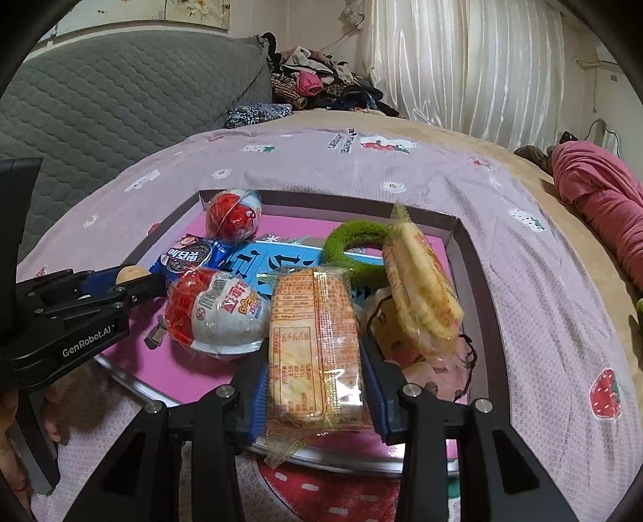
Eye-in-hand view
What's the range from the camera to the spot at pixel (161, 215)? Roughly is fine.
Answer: 29cm.
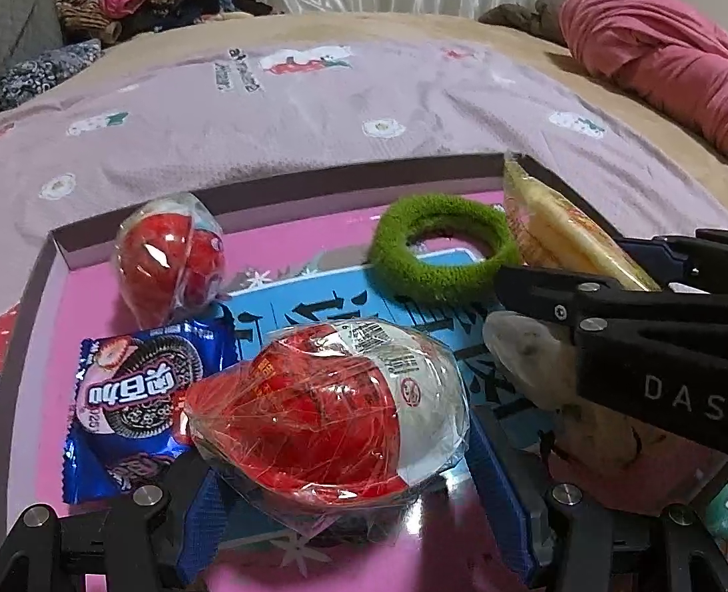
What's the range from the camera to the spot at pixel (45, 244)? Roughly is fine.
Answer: 17cm.
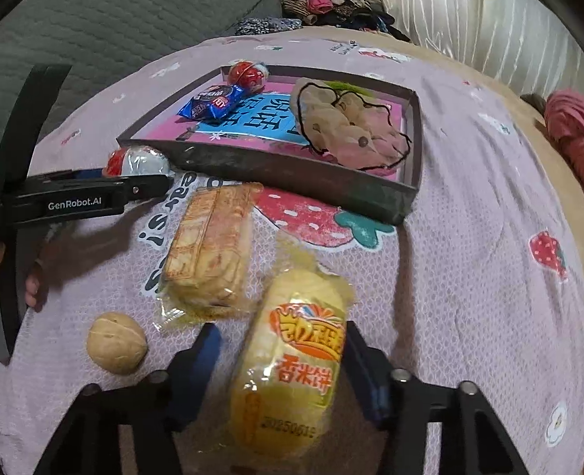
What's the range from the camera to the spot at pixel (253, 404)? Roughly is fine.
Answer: 7cm.
